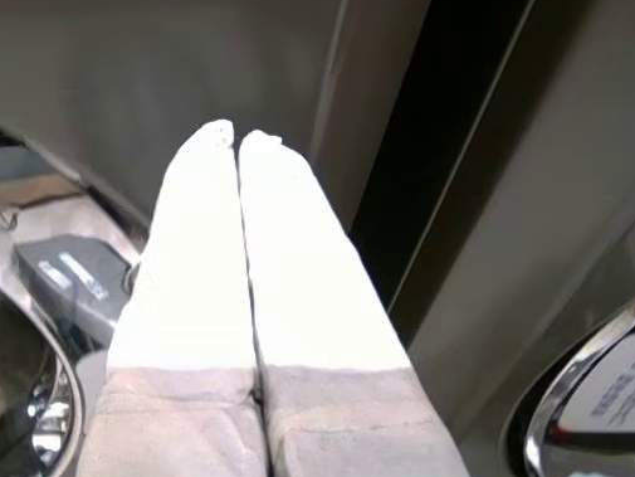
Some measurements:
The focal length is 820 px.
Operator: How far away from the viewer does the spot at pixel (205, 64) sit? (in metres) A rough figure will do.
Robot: 0.26
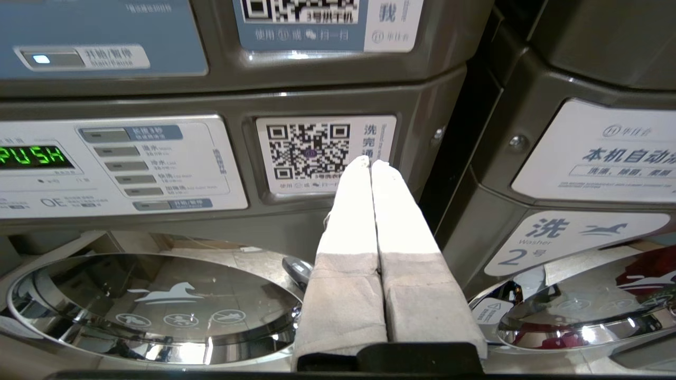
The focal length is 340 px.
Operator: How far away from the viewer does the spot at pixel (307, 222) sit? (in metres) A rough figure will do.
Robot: 0.35
